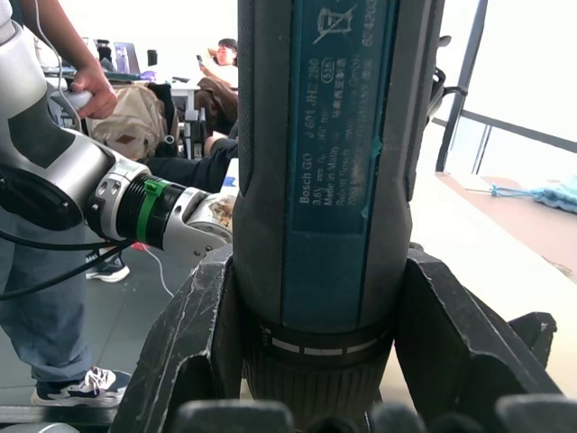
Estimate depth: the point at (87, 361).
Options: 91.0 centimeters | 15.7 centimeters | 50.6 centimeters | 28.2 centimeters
91.0 centimeters
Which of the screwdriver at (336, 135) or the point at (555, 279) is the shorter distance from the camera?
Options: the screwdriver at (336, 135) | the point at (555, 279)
the screwdriver at (336, 135)
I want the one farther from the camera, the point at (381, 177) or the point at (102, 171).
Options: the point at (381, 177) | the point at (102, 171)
the point at (102, 171)
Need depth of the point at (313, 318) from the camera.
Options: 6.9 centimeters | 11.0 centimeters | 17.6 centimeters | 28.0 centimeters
6.9 centimeters
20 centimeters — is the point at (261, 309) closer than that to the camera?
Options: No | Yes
Yes
